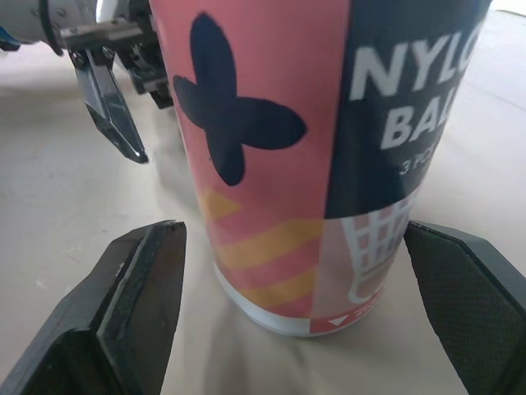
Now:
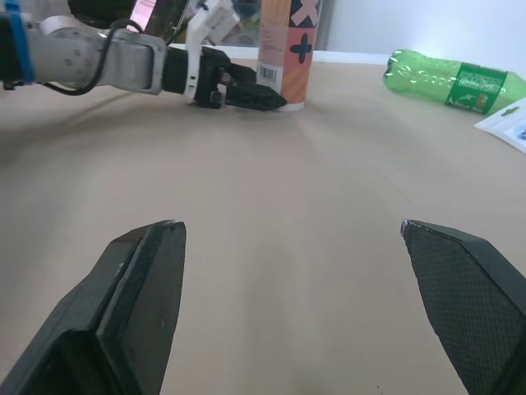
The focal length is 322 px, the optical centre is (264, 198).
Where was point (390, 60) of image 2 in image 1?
out of view
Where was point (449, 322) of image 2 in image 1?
on the gripper
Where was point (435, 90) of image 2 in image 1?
out of view
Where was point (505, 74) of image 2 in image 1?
out of view
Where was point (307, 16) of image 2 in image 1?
out of view
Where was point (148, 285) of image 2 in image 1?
on the gripper
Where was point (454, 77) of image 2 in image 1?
out of view
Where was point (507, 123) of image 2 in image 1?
out of view
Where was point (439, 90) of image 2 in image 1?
out of view
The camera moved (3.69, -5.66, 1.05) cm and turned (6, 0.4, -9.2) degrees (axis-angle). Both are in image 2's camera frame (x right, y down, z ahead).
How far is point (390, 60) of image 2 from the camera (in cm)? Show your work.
Same point in image 1: out of view, so can't triangulate
Estimated depth ≈ 49.2 cm
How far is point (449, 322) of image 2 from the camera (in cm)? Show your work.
Same point in image 1: it moves with the camera, so can't triangulate
Estimated depth ≈ 7.7 cm
